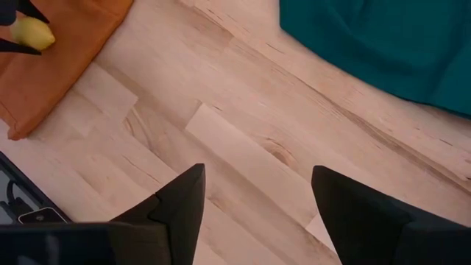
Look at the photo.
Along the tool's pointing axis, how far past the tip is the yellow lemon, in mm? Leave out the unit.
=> 258
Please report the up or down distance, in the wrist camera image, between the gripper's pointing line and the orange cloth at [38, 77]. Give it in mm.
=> up 12
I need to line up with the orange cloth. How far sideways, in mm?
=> left 299
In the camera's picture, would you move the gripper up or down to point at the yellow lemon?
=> up
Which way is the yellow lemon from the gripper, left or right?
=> left
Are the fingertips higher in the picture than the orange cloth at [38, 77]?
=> no
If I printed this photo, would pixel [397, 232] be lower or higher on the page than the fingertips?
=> lower
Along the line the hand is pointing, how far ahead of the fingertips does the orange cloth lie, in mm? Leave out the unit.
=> 260
